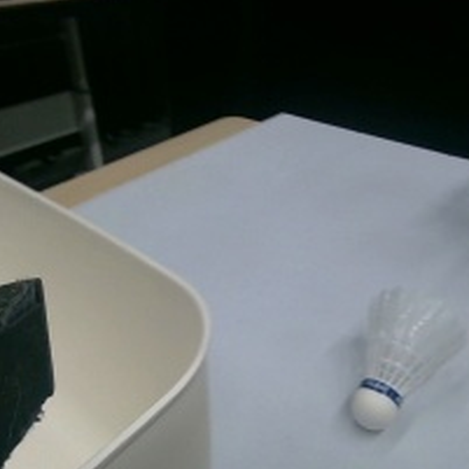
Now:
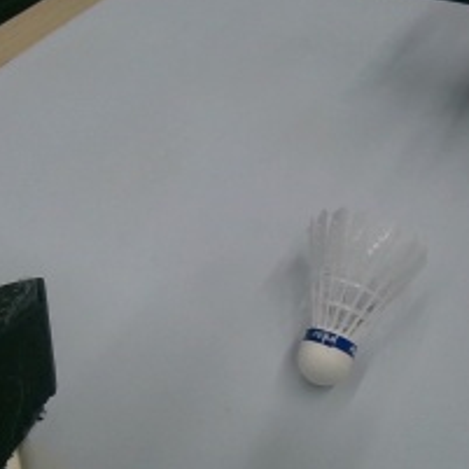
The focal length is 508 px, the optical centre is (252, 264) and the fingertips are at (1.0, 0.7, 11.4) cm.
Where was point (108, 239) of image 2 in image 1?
[202, 305]
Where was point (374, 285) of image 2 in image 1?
[420, 349]
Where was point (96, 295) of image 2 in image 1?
[188, 343]
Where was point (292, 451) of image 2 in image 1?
out of view
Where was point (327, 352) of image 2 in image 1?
[378, 398]
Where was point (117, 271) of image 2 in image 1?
[207, 328]
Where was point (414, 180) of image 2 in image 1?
[460, 289]
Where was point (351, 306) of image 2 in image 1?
[400, 363]
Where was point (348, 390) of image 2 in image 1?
[395, 438]
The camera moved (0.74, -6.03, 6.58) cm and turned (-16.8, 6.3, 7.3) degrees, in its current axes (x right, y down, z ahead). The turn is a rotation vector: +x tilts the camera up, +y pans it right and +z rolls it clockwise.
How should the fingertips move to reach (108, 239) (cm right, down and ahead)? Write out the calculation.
Same point in image 1: (202, 305)
Lens distortion: small
Corrected for the turn = (202, 305) rotated by (16.8, -6.3, -7.3) degrees = (139, 164)
Parallax in y = 164 - 239 = -75 px
Pixels from centre = 164 - 264 = -100 px
Depth = (focal length * move down - pixels from centre * move ahead) / parallax = (508 * (-6.03) - (-100) * 6.58) / (-75) = (-3063.24 - (-658)) / (-75) = -2405.24 / (-75) = 32.1 cm
Right of the camera = (x - centre x) * depth / focal length = (108 - 252) * 32.1 / 508 = -9.1 cm
Down from the camera = (y - centre y) * depth / focal length = (239 - 264) * 32.1 / 508 = -1.6 cm
From the fingertips = (right, down, depth) - fingertips = (-9.1, -1.6, 32.1) - (1.0, 0.7, 11.4) = (-10.1, -2.3, 20.7) cm
Is that point where the fingertips would close? no
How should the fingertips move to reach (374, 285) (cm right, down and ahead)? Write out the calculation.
Same point in image 1: (420, 349)
Lens distortion: small
Corrected for the turn = (420, 349) rotated by (16.8, -6.3, -7.3) degrees = (359, 181)
Parallax in y = 181 - 285 = -104 px
Pixels from centre = 181 - 264 = -83 px
Depth = (focal length * move down - pixels from centre * move ahead) / parallax = (508 * (-6.03) - (-83) * 6.58) / (-104) = (-3063.24 - (-546.14)) / (-104) = -2517.1 / (-104) = 24.2 cm
Right of the camera = (x - centre x) * depth / focal length = (374 - 252) * 24.2 / 508 = 5.8 cm
Down from the camera = (y - centre y) * depth / focal length = (285 - 264) * 24.2 / 508 = 1.0 cm
From the fingertips = (right, down, depth) - fingertips = (5.8, 1.0, 24.2) - (1.0, 0.7, 11.4) = (4.8, 0.3, 12.8) cm
Is that point where the fingertips would close? no
